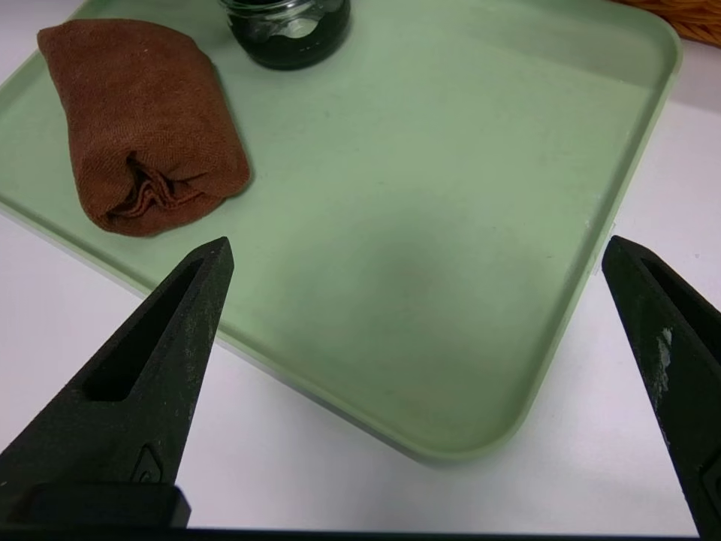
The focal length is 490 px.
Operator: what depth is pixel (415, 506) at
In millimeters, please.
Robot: 198 millimeters
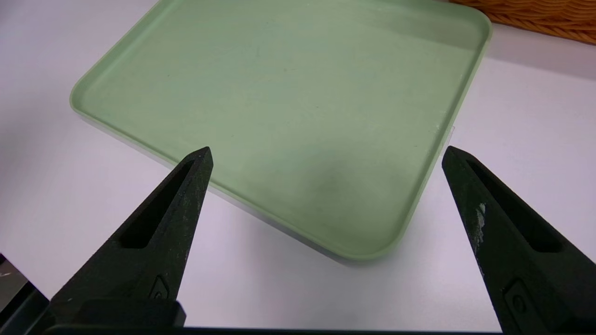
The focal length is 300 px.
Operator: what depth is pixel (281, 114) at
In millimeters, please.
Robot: 285 millimeters
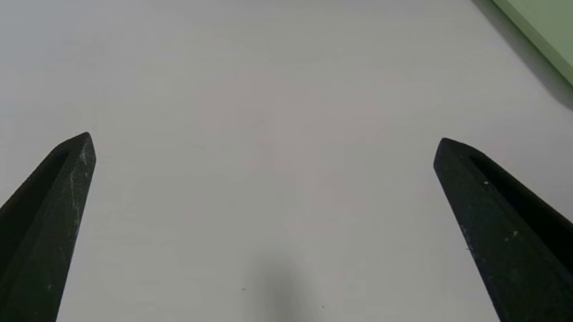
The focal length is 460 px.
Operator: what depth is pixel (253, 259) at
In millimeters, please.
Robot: 200 millimeters
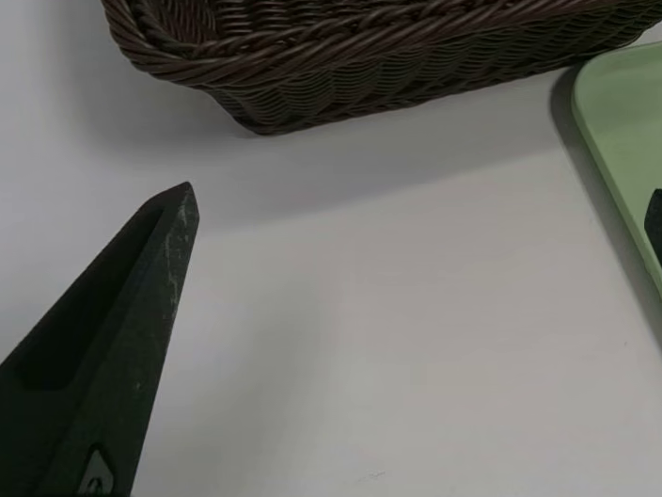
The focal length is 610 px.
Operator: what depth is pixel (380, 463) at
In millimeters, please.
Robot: 251 millimeters
